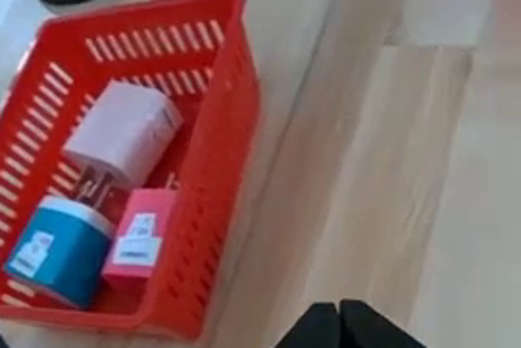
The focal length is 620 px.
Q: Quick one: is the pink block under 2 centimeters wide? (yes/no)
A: No
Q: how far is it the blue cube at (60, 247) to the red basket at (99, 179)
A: 4.2 centimeters
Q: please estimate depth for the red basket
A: 28.9 centimeters
